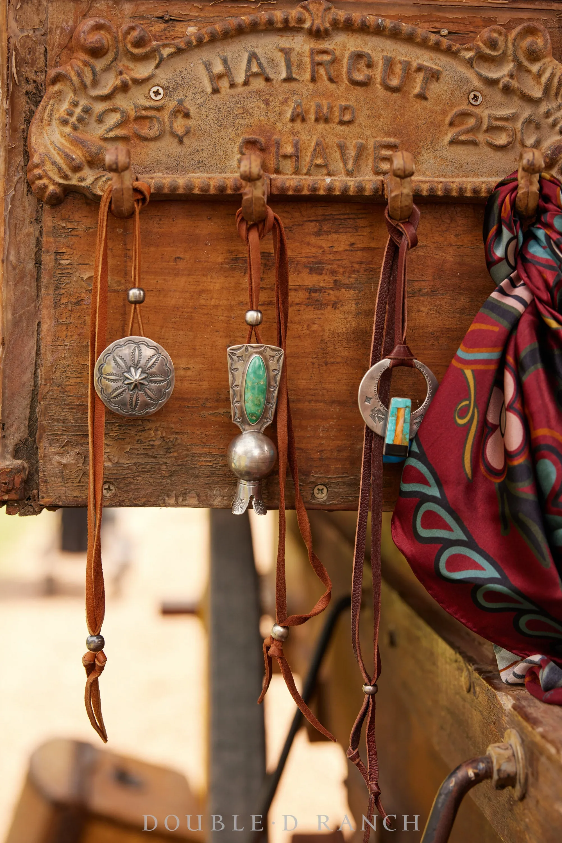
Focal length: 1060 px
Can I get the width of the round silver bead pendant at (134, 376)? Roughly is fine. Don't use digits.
Fifty millimetres.
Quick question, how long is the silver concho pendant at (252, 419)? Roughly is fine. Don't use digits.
One hundred six millimetres.
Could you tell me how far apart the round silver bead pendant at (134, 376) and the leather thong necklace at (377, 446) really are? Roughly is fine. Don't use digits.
One hundred sixty millimetres.
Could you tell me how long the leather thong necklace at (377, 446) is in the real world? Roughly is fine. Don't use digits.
Four hundred thirty-five millimetres.
